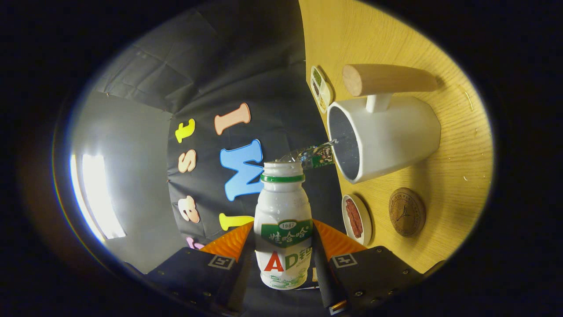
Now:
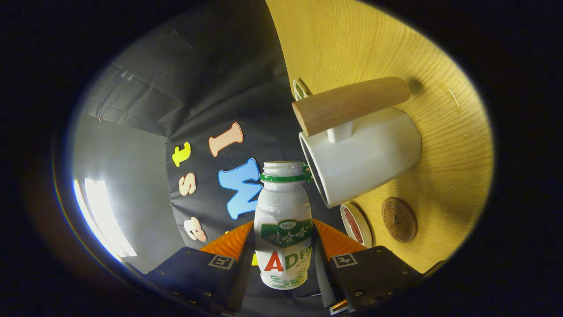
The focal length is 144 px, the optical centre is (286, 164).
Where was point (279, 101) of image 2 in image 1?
[291, 87]
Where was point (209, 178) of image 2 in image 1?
[210, 156]
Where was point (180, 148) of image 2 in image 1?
[184, 124]
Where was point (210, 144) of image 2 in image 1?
[215, 122]
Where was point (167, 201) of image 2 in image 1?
[164, 178]
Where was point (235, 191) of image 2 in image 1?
[236, 171]
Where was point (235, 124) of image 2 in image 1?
[243, 104]
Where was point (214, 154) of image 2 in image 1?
[219, 132]
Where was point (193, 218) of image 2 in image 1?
[189, 197]
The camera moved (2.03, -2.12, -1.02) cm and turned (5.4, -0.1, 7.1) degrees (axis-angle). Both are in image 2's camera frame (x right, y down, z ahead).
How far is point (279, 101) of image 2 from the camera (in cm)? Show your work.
Same point in image 1: (291, 87)
Lens distortion: too large to triangulate
Depth by eye ≈ 93.2 cm
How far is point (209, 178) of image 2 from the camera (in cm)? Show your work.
Same point in image 1: (210, 156)
Lens distortion: too large to triangulate
Depth by eye ≈ 94.8 cm
